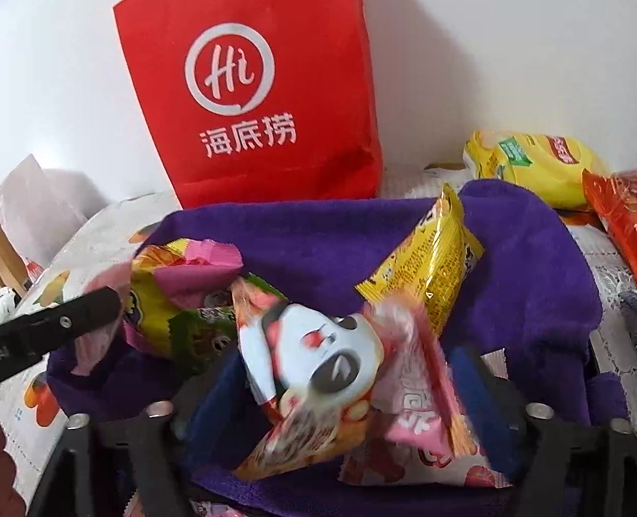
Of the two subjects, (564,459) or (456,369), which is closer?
(564,459)

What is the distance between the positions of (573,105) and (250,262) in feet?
1.381

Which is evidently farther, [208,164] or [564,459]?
[208,164]

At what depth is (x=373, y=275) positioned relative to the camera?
8.09 inches

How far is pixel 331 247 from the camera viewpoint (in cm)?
24.4

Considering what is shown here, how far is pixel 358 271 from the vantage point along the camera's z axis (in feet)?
0.725

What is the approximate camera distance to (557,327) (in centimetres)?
11.5

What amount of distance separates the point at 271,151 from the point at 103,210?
15.64 inches

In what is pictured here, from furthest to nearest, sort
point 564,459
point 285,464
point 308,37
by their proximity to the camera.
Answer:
point 308,37 > point 285,464 > point 564,459

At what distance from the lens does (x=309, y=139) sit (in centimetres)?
25.6

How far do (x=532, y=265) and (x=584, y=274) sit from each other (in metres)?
0.038

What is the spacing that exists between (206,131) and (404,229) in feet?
0.649

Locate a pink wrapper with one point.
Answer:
(420, 405)

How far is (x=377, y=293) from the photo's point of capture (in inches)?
7.73

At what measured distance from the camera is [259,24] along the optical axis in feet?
0.630

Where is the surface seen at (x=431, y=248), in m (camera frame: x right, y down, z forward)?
(0.060, -0.006, 0.161)

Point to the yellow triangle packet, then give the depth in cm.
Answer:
(426, 263), 16.2 cm

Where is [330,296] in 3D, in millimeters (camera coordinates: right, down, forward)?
(8, 26, 209)

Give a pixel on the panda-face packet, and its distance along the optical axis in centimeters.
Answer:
(312,374), 8.7 centimeters

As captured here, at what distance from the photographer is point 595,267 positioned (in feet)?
0.579
